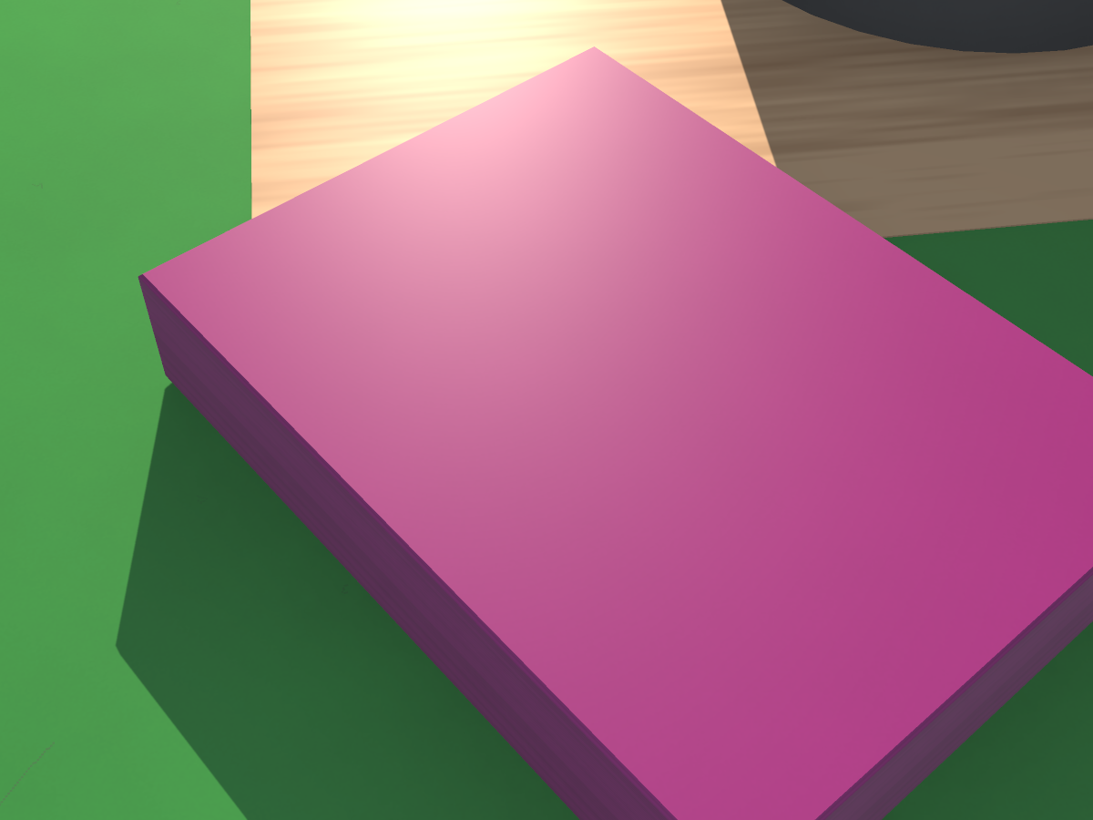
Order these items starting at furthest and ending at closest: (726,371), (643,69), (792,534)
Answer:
(643,69)
(726,371)
(792,534)

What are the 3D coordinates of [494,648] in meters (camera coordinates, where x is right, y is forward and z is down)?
(-0.009, 0.231, 0.039)

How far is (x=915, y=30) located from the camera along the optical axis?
1.280 feet

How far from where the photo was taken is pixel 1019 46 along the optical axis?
38.9 centimetres

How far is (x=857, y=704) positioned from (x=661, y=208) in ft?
0.395

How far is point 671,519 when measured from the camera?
0.245m

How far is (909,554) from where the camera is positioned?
9.48 inches

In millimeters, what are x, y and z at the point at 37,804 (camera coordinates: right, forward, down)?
(-87, 242, 67)

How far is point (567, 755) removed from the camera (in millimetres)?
229

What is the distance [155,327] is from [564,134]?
0.098 m

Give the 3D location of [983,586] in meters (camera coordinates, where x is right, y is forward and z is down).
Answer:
(0.073, 0.237, 0.029)

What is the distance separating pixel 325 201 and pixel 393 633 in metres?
0.094

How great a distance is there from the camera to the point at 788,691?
8.78 inches

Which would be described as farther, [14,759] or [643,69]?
[643,69]

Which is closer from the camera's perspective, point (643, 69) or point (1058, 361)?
point (1058, 361)

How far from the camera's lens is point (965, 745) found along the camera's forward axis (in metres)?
0.252

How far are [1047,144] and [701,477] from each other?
172 millimetres

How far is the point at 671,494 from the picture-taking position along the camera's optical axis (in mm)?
249

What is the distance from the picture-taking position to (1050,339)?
0.319 meters

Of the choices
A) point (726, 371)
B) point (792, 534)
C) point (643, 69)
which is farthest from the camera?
point (643, 69)

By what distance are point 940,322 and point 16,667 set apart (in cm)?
18.6

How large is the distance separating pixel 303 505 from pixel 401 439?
3.0cm

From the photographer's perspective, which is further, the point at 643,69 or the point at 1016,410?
the point at 643,69
